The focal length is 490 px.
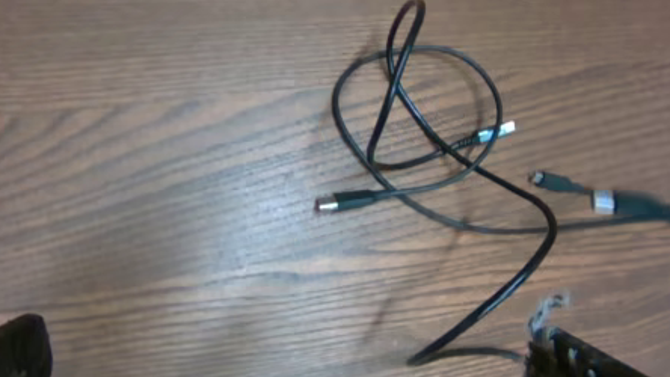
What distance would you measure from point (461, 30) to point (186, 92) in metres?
0.225

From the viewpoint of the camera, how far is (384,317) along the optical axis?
346 millimetres

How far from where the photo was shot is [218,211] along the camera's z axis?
32.6 cm

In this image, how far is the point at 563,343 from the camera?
0.089 meters

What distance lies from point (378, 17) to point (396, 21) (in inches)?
0.60

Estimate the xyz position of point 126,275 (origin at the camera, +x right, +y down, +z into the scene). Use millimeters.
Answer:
(-133, 55, 304)

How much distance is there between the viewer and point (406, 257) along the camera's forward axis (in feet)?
1.174

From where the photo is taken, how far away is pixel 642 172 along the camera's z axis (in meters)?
0.427

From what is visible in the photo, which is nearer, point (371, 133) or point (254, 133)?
point (254, 133)

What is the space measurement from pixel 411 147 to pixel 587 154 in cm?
15.5

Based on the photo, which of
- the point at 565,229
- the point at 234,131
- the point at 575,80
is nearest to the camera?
the point at 234,131

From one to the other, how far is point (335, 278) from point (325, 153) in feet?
0.290

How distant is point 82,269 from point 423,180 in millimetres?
242

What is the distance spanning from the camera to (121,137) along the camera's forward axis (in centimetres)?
31.6

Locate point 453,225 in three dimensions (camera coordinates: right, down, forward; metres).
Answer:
(0.087, 0.027, 0.372)

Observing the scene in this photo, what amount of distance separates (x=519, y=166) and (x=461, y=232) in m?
0.076

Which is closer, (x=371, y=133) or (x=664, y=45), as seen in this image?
(x=371, y=133)

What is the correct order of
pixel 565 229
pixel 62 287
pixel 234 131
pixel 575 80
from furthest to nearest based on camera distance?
pixel 575 80 → pixel 565 229 → pixel 234 131 → pixel 62 287

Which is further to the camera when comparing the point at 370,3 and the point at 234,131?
the point at 370,3

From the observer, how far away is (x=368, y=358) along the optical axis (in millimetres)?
339

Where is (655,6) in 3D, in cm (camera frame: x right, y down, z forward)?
(29.2, -16.7, 46.4)

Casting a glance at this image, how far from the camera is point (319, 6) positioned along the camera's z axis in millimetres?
371

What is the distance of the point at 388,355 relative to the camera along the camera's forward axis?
0.343 meters
